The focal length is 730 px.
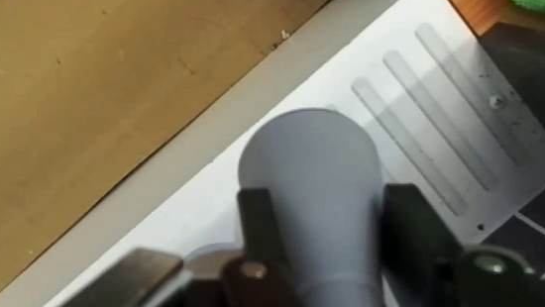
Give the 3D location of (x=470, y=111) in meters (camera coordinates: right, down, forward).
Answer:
(0.088, -0.019, 0.334)

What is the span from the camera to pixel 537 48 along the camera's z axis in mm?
287

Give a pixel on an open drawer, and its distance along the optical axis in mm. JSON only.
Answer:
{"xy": [56, 57], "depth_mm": 384}

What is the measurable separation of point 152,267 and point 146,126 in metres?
0.290

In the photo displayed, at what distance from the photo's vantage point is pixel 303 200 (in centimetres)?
16.9

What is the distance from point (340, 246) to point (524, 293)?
4.5 centimetres

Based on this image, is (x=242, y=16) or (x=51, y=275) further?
(x=242, y=16)

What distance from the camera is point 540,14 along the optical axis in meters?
0.323

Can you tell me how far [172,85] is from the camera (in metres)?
0.405

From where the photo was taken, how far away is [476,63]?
330 millimetres

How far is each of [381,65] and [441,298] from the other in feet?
0.643

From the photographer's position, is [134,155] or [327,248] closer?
[327,248]

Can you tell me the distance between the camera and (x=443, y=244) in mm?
143

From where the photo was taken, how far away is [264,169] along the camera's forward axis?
181 millimetres

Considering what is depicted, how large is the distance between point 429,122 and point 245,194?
19.1cm

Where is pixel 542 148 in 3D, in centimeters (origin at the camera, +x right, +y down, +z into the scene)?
(12.3, -0.2, 34.4)

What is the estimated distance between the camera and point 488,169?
0.341 m

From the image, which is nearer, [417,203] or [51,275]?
[417,203]
